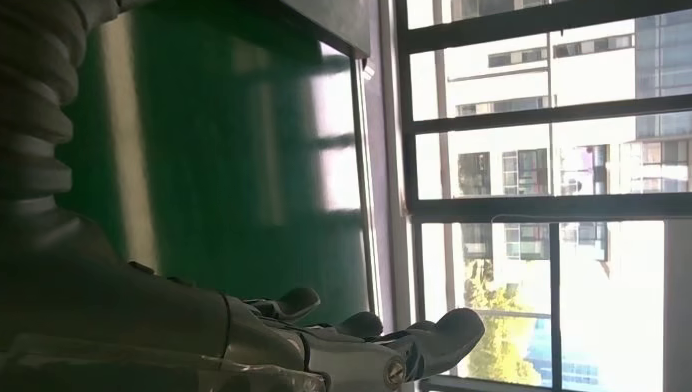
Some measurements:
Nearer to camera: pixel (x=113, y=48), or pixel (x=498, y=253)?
Pixel (x=113, y=48) is the nearer one.
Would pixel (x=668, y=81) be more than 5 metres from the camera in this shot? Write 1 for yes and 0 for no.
0
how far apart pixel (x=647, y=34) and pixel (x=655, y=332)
My estimate is 1.56 metres.
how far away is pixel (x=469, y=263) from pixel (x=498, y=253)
It's about 0.19 metres.
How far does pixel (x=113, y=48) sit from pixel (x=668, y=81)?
Roughly 2.54 metres.
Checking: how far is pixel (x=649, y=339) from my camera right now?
It's 2.19 metres away.
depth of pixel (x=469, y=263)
Looks like 2.65 metres.
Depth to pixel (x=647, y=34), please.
It's 2.14 metres away.
